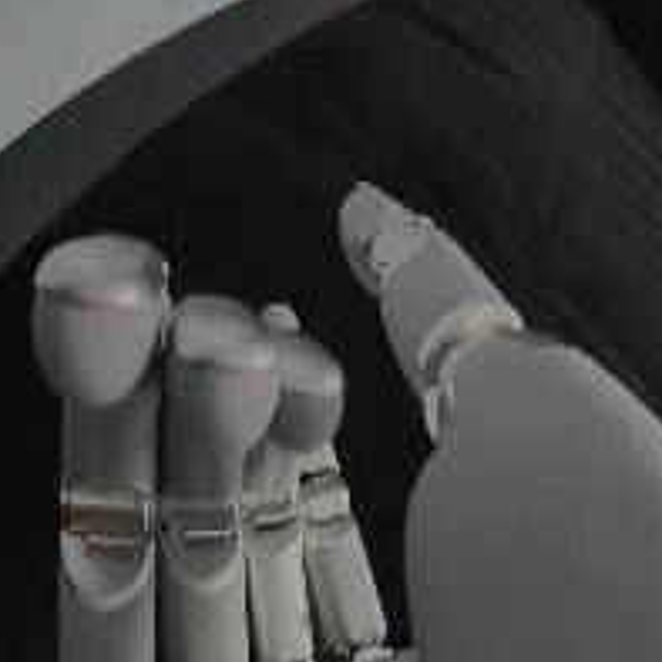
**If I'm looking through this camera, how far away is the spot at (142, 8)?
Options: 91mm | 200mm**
200mm

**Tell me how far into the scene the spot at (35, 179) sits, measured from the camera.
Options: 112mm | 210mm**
210mm

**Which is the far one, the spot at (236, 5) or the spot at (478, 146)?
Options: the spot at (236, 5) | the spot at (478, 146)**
the spot at (478, 146)

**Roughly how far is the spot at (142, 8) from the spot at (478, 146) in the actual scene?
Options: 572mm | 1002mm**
1002mm

